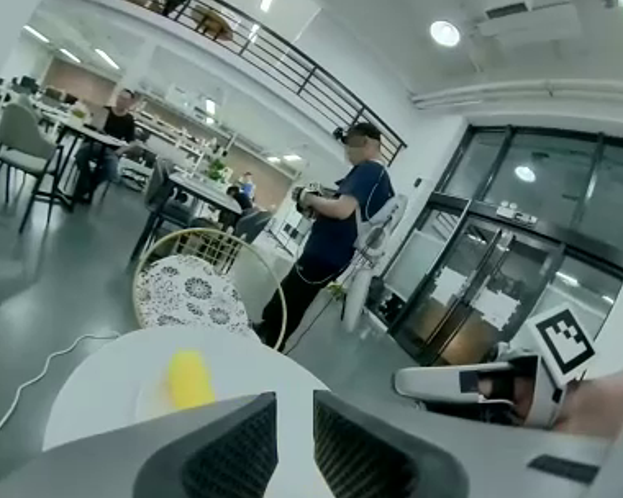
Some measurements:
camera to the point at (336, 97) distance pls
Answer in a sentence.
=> Relative to the camera, the point at (336, 97) sits at a depth of 4.48 m.
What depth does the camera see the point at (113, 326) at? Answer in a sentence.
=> The camera depth at the point at (113, 326) is 1.04 m.
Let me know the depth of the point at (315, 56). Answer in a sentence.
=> From where the picture was taken, the point at (315, 56) is about 4.02 m away.
